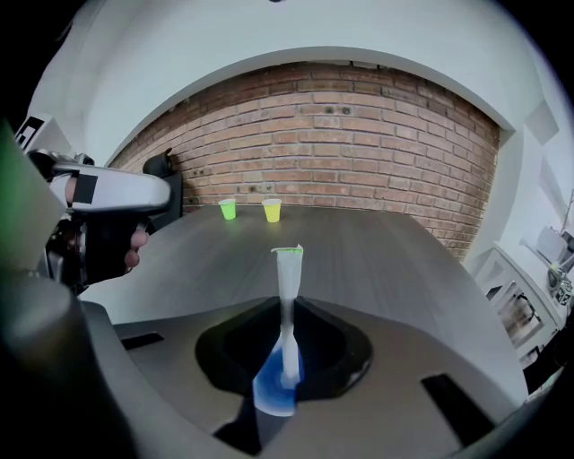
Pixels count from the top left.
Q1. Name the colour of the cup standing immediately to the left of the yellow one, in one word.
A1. Green

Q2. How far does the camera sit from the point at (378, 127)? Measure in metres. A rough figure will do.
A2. 0.42 m

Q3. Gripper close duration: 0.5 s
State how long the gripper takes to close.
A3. The gripper takes 0.5 s to close.

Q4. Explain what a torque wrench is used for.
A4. A torque wrench is used to tighten a nut or bolt to a specific torque.

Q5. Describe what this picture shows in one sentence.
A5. A wide-angle wrist-camera view shows a dark tabletop with a green cup and a yellow cup near a brick wall, with a gripper in the foreground and other equipment at the left.

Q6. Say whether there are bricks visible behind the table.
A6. Yes, there are bricks.

